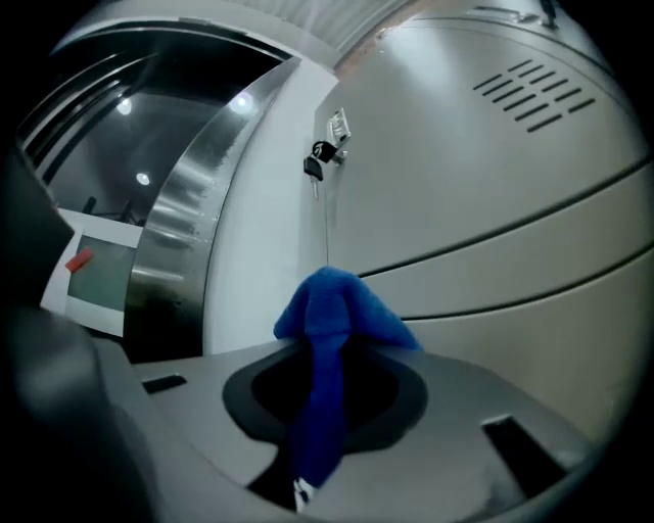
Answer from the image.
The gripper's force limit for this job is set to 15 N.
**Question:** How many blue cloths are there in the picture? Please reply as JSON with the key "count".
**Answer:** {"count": 1}

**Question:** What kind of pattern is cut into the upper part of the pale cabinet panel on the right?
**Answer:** It has a group of short, dark, parallel slots arranged in rows.

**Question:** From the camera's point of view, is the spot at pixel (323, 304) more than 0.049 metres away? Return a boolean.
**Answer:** True

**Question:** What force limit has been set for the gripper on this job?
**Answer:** The gripper's force limit is set to 15 N.

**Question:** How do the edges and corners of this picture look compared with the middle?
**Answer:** Dark, with fisheye-style distortion

